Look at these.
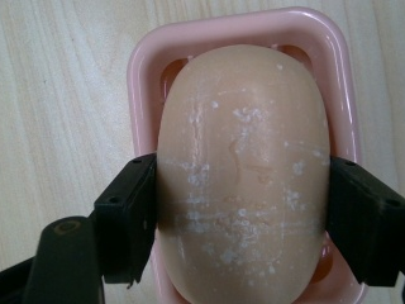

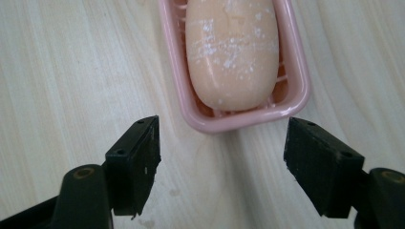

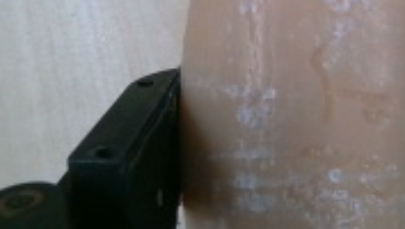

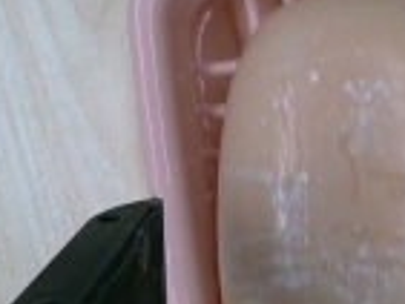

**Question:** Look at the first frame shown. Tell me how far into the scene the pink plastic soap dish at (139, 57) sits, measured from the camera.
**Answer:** 10.5 cm

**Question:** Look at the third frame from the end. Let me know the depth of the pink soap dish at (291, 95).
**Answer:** 13.5 cm

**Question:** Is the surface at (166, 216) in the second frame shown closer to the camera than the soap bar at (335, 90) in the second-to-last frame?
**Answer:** nope

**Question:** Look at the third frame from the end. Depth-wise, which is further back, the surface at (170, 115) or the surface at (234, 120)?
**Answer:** the surface at (170, 115)

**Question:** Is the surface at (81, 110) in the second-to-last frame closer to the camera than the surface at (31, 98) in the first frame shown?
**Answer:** nope

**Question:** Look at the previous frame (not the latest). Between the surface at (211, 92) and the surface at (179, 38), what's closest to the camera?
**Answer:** the surface at (211, 92)

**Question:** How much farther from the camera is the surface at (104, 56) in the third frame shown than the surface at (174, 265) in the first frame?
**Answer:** 8.5 cm

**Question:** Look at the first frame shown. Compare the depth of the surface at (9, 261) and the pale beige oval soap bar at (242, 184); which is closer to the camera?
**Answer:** the pale beige oval soap bar at (242, 184)

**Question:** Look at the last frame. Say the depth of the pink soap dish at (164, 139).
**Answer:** 12.9 cm

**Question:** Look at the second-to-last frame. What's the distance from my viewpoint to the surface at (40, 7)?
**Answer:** 16.9 cm

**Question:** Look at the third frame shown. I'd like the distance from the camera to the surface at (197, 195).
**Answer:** 8.3 cm

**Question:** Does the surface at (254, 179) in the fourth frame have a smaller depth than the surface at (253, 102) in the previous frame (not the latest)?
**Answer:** nope

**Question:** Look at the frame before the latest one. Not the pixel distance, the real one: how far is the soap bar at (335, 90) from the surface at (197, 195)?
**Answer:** 2.9 cm

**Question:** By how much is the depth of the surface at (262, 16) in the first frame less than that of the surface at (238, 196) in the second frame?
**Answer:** 5.7 cm

